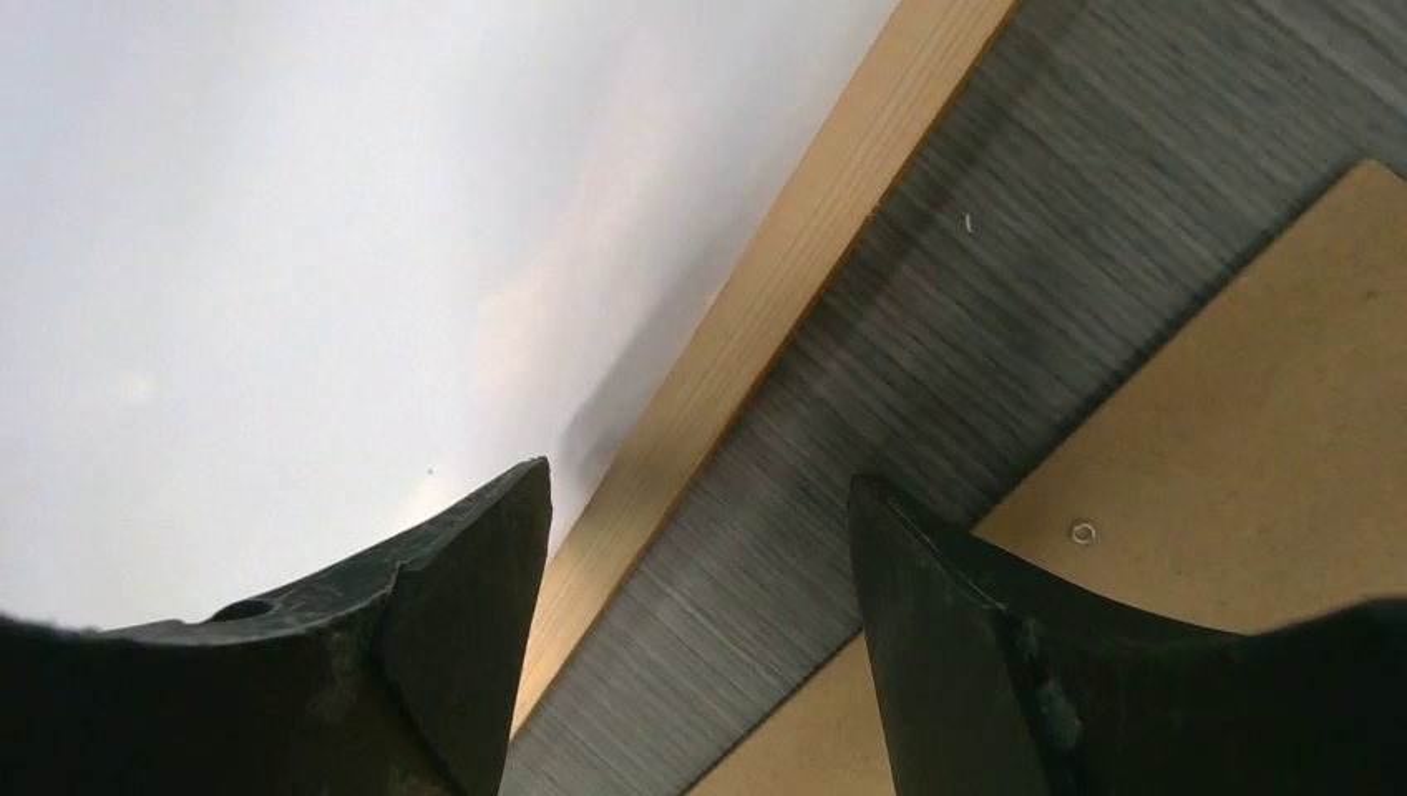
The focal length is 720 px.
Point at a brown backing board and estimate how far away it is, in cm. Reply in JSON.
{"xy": [911, 42], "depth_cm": 11.3}
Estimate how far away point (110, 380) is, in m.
0.205
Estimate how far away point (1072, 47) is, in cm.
12.1
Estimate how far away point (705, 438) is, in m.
0.139
